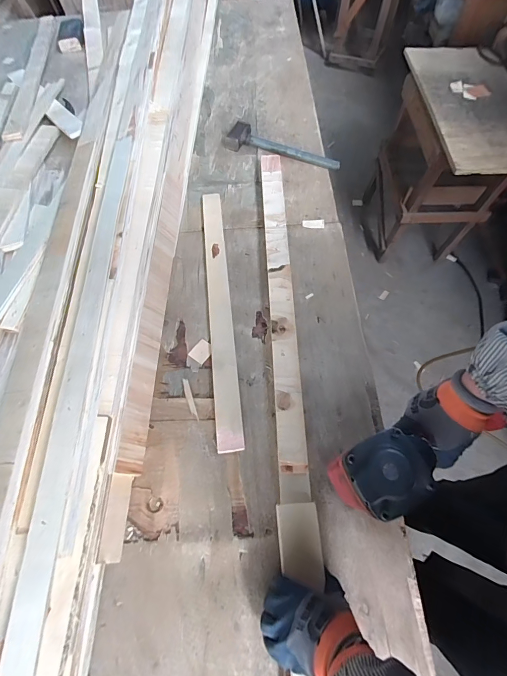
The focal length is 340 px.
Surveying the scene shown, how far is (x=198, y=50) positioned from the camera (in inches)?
44.25

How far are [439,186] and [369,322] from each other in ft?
1.821

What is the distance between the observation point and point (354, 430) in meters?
0.600

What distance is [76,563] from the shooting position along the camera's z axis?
1.441 ft

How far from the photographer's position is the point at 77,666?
0.443 meters

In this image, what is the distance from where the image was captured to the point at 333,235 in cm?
79.8

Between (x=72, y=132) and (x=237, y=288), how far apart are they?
649mm

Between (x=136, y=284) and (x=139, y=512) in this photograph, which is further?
(x=136, y=284)

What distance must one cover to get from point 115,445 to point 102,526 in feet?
0.372

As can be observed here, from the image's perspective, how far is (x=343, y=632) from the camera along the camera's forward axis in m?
0.411

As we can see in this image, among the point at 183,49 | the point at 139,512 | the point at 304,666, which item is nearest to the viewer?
the point at 304,666

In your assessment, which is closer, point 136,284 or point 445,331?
point 136,284

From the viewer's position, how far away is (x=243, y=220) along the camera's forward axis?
831 millimetres

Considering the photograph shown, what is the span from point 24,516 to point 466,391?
588 mm

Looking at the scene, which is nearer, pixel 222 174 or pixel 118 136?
pixel 118 136

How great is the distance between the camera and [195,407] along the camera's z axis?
2.066 feet

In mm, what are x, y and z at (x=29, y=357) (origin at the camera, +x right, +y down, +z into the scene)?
(-359, 32, 550)

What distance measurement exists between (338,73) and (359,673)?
112.94 inches

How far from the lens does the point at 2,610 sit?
16.79 inches

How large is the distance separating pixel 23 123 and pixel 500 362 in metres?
1.218

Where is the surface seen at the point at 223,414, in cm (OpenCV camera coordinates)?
(-5.4, 13.9, 61.9)

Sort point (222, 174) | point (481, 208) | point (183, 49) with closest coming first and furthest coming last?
1. point (222, 174)
2. point (183, 49)
3. point (481, 208)

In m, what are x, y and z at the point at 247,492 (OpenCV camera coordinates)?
(-0.010, 0.256, 0.567)
